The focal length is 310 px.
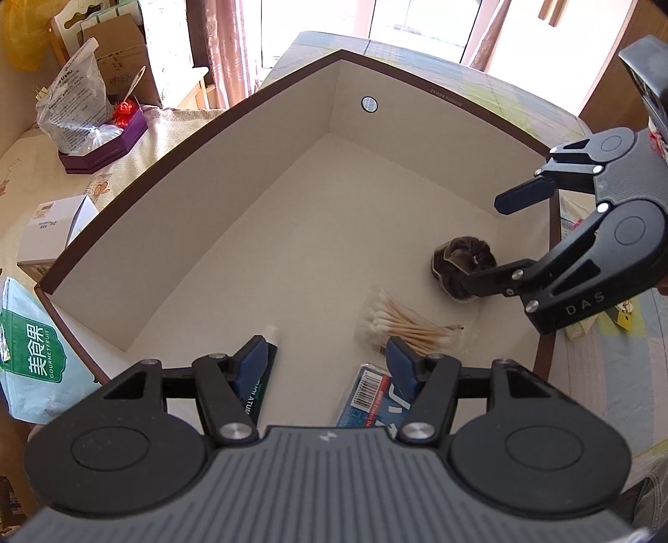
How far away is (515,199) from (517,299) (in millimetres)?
79

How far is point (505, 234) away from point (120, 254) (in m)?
0.338

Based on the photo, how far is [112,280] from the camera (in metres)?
0.164

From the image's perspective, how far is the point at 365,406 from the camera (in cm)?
18.6

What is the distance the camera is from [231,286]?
0.822 feet

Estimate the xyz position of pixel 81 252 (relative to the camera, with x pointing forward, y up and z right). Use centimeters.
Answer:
(13.2, 0.7, -13.6)

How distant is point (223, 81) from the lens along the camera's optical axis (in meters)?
1.316

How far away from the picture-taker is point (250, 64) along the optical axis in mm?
1399

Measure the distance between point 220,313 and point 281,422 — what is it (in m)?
0.098

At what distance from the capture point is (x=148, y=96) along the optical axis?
2.669 feet

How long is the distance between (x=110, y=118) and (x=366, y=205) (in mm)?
899

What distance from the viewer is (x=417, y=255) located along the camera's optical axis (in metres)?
0.287

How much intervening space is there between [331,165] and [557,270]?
0.864 ft

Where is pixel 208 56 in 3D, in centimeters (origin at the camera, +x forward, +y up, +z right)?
(117.1, 101.0, -57.6)

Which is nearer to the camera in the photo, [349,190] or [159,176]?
[159,176]

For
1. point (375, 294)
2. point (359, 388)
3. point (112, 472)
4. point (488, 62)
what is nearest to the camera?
point (112, 472)

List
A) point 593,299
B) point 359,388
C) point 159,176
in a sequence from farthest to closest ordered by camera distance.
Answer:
point 359,388, point 159,176, point 593,299

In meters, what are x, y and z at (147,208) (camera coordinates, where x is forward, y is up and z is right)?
(0.167, 0.036, -0.112)

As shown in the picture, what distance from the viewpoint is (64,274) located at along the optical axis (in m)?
0.125

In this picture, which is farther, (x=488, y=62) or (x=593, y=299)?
(x=488, y=62)

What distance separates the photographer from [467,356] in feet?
0.748

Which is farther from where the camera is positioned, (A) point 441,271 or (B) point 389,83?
(B) point 389,83
